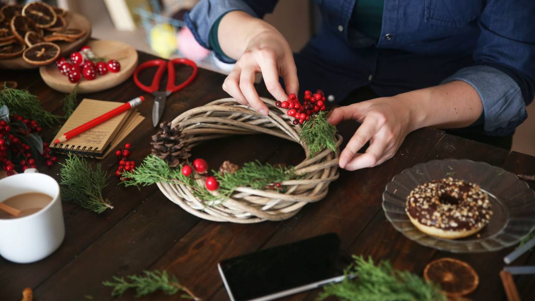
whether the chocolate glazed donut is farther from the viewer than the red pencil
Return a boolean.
False
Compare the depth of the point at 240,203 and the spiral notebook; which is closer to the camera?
point at 240,203
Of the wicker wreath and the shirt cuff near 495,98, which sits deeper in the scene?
shirt cuff
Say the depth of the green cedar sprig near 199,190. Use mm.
864
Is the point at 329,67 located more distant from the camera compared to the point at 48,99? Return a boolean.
True
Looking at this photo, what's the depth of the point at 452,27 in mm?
1163
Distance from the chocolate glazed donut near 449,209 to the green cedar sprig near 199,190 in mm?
293
